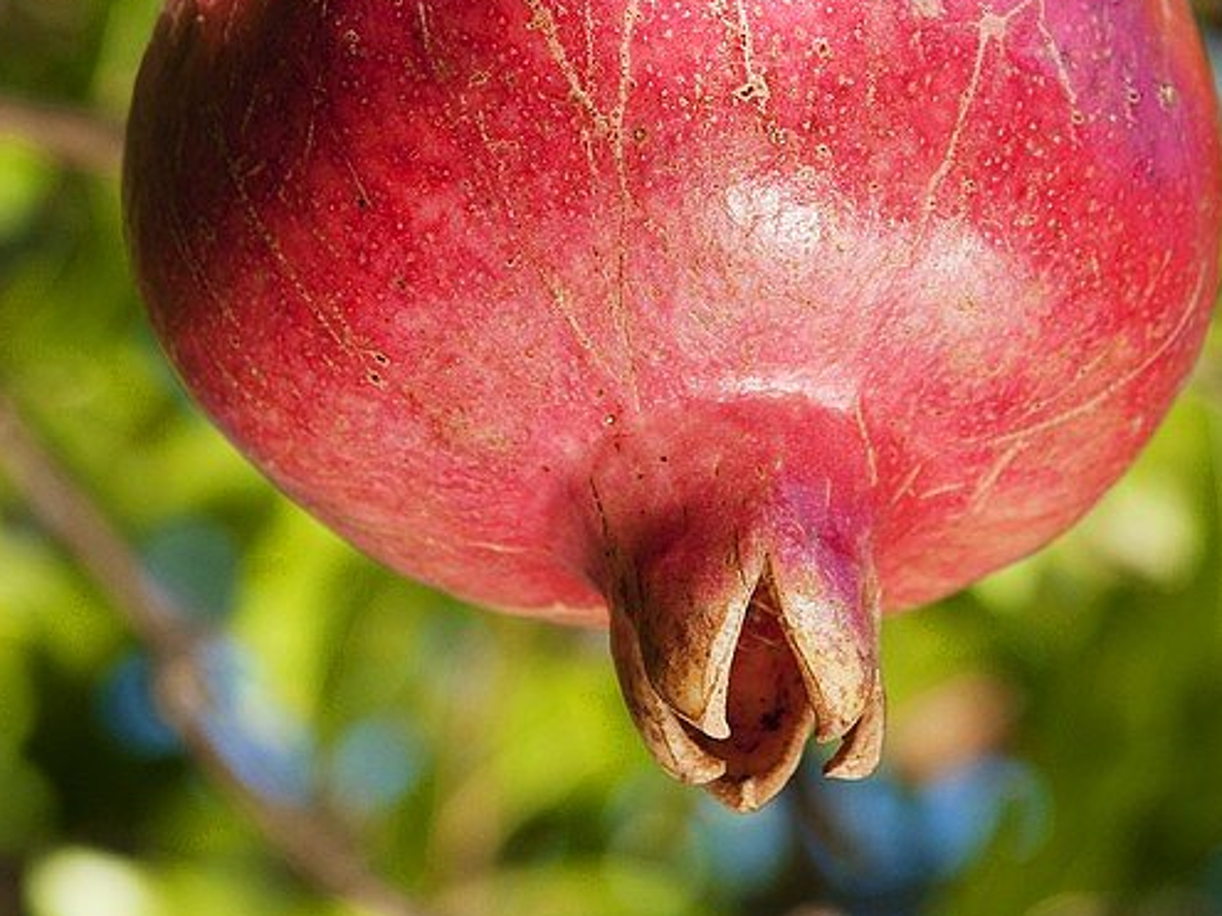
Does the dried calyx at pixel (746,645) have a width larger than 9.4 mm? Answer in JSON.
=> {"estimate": true}
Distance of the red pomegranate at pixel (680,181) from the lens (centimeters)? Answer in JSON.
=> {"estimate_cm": 31.5}
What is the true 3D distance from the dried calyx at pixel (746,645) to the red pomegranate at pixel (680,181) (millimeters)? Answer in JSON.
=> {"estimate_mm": 44}
